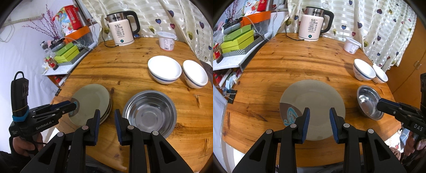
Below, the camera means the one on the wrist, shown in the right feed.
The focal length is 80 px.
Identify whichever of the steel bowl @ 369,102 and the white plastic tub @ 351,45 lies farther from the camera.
white plastic tub

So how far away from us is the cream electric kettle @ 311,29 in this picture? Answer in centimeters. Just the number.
39.4

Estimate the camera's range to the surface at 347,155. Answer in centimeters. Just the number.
4.4

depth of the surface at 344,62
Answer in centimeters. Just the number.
38.7

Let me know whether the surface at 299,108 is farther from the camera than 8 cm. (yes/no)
Yes.

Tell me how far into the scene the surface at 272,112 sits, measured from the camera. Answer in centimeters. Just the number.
17.4

